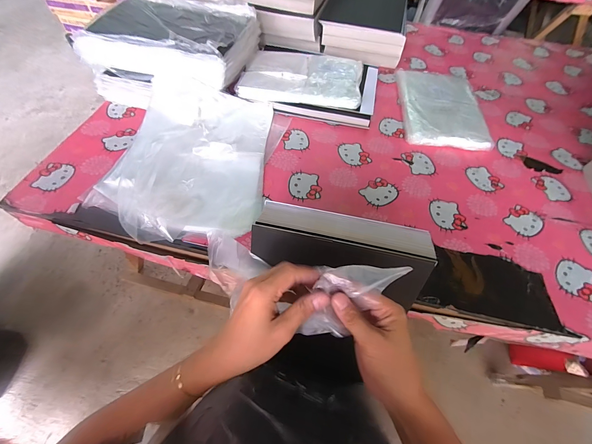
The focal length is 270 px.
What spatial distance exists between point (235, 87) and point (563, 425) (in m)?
1.82

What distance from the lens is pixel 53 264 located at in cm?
145.5

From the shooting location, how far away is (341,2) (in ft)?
6.82

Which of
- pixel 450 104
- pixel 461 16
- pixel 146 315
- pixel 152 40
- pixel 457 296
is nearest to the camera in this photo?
pixel 457 296

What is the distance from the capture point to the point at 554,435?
1.14 m

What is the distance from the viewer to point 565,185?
2.235 ft

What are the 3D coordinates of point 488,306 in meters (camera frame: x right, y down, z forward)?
(0.352, 0.153, 0.500)

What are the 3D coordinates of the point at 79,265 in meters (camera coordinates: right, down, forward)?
(-1.178, 0.236, 1.491)

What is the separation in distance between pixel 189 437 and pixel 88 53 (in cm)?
88.7

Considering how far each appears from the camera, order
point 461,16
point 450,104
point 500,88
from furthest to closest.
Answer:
point 461,16
point 500,88
point 450,104

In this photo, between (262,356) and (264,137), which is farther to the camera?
(264,137)

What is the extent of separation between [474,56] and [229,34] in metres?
0.92

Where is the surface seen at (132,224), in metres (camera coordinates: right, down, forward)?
(-0.312, 0.004, 0.524)

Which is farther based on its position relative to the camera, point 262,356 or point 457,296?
point 457,296

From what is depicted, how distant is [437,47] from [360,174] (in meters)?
0.80

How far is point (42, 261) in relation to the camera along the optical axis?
146.8cm

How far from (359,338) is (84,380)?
1508 millimetres

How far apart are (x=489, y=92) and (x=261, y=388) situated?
108.6 cm

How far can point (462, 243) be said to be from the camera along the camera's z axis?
567 millimetres

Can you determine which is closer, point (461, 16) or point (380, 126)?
point (380, 126)

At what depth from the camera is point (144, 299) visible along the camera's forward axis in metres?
1.41

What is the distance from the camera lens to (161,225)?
49.7 centimetres

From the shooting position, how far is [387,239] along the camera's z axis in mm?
392
